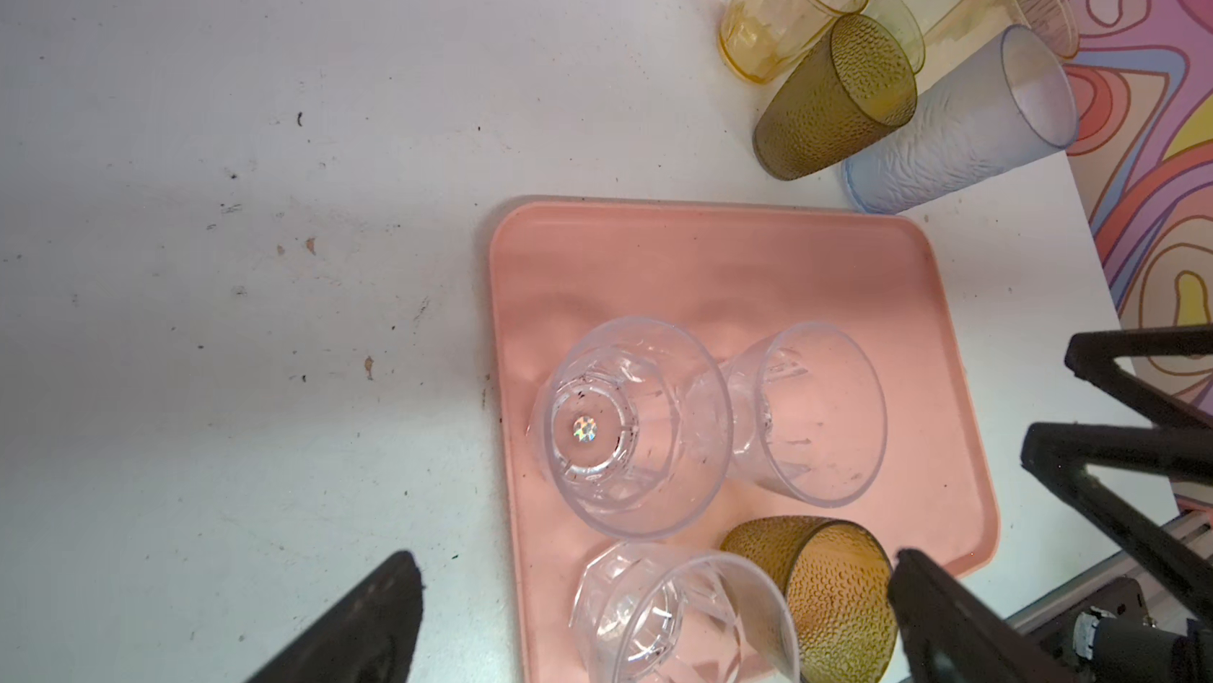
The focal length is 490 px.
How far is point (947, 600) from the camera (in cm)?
7.9
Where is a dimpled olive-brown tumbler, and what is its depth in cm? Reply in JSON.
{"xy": [846, 99], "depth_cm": 30.3}
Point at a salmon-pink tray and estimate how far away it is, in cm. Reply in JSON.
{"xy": [731, 273], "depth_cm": 34.2}
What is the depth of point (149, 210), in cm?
21.5
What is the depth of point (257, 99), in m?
0.243
